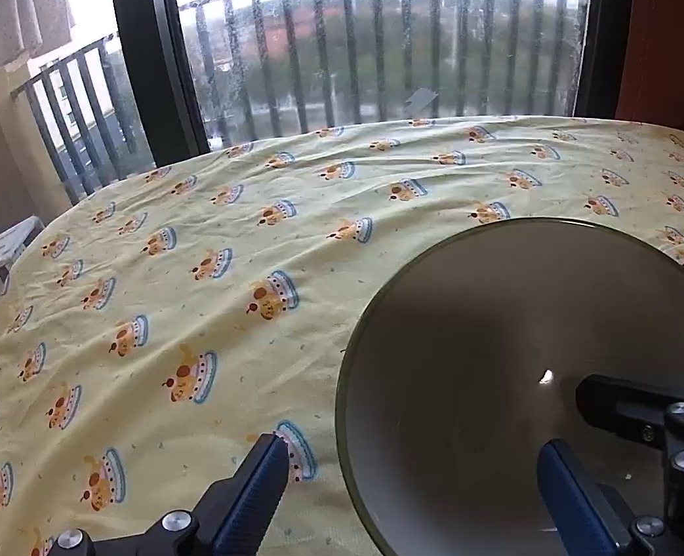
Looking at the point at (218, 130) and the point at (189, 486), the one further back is the point at (218, 130).
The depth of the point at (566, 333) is 12 cm.
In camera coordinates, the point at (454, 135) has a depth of 43 cm.
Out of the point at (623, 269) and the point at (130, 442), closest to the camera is the point at (623, 269).
